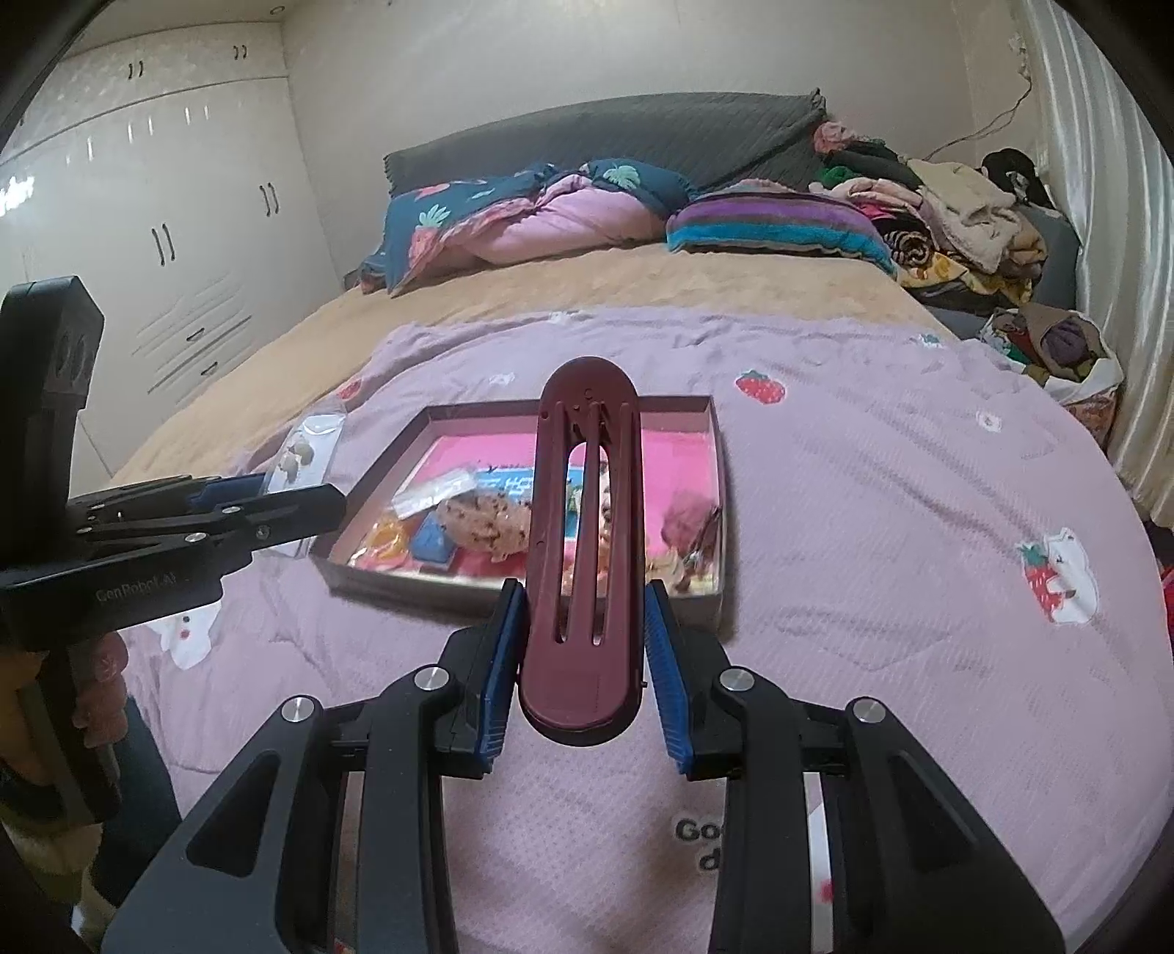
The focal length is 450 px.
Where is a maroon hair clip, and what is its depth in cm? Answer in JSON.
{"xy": [580, 671], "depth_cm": 9.3}
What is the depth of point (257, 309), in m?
1.922
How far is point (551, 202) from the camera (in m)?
1.201
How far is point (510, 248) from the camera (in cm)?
120.8
